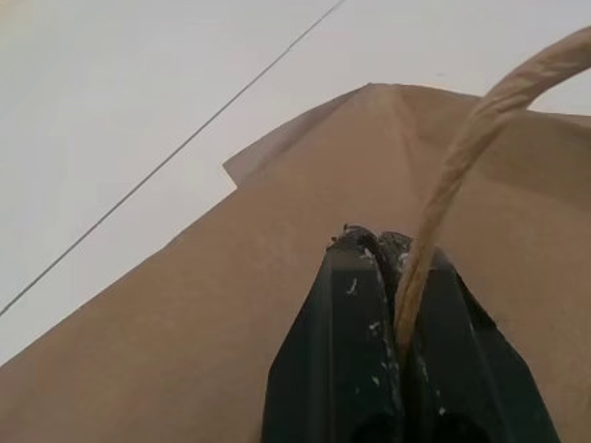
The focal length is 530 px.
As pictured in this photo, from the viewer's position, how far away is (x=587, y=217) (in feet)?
0.366

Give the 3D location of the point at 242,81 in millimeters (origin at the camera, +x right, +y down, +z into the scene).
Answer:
(-35, -96, 361)

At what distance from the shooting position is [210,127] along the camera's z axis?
0.331 metres

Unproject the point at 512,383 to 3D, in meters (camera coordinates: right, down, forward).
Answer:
(0.025, 0.019, 0.061)

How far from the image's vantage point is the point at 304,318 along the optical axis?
0.072 m

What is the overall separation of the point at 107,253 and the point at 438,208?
0.234 metres

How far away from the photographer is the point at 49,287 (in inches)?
10.18

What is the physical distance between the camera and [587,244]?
108 millimetres

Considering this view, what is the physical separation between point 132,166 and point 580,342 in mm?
267

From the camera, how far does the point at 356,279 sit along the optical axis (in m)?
0.073

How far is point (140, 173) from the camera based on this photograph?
0.308 m

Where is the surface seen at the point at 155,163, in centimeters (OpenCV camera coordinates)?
(-8.1, -3.4, 31.2)

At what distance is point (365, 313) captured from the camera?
6.7cm

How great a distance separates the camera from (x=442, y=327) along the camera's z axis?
0.064 meters
